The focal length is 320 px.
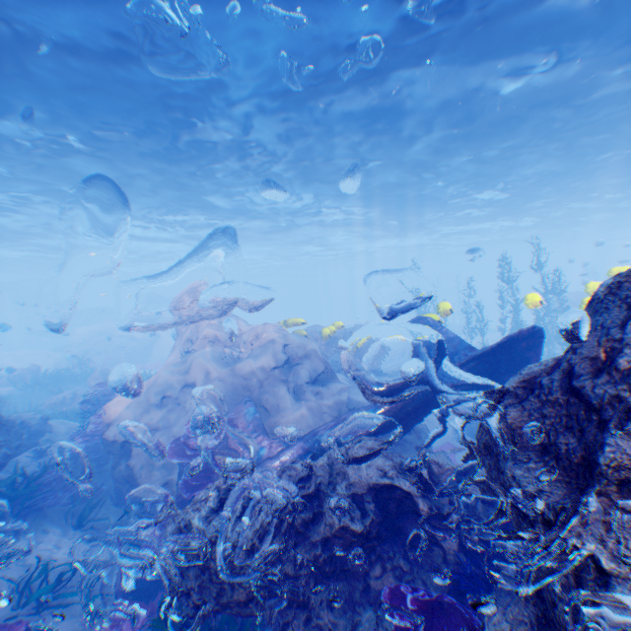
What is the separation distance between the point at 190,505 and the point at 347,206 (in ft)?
79.6

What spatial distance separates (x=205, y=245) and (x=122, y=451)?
3051cm

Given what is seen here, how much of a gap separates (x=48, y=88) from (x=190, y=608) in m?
14.8

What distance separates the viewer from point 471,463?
4988mm

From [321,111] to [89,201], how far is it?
17.2 m

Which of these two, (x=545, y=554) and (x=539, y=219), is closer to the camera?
(x=545, y=554)

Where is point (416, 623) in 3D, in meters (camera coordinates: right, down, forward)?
(0.94, 2.85, 2.92)

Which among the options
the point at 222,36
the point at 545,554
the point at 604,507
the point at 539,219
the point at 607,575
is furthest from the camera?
the point at 539,219

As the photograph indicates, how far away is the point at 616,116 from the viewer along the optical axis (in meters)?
14.5

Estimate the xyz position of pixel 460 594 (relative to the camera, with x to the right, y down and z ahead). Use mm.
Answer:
(1804, 3455, 3914)

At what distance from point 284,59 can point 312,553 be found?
494 inches

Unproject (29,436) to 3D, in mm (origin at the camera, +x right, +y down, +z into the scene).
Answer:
(-9773, 4121, 10766)

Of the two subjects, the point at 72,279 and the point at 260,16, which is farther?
the point at 72,279

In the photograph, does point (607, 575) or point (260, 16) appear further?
point (260, 16)

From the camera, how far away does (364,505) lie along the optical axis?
440 centimetres

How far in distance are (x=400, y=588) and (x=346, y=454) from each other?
189 cm

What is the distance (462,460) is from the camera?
5016 mm

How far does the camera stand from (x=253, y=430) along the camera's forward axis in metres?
7.66

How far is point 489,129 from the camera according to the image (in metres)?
14.9

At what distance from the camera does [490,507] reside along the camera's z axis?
15.3ft

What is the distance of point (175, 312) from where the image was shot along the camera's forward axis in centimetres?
4619

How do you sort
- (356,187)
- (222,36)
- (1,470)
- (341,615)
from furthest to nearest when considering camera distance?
(356,187), (1,470), (222,36), (341,615)

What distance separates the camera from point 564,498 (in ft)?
6.91
